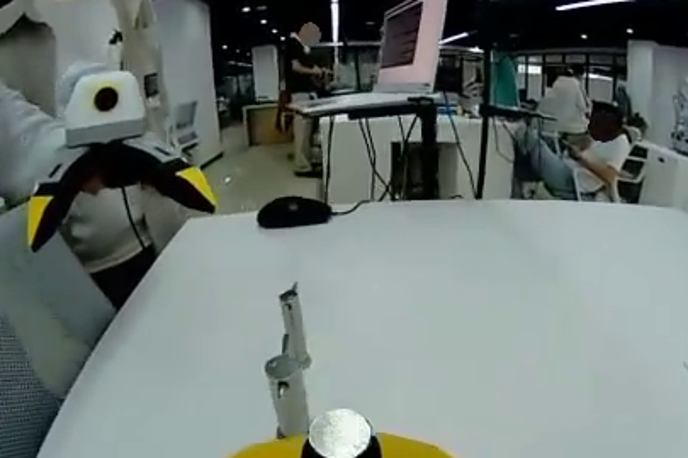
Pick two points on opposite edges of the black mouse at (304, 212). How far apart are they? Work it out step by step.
Actual size ≈ 10.7 cm
Edges: (259, 212), (332, 212)
Apparent size = 332 − 259 = 73 px
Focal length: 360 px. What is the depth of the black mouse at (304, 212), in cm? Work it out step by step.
Distance = focal length × actual size ÷ apparent size = 360 × 10.7 ÷ 73 = 52.8 cm
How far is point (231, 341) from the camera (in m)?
0.303
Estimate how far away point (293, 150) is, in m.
4.685
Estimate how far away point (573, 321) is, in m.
0.290
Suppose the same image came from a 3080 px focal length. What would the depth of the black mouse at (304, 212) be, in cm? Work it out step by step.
Distance = focal length × actual size ÷ apparent size = 3080 × 10.7 ÷ 73 = 451.5 cm
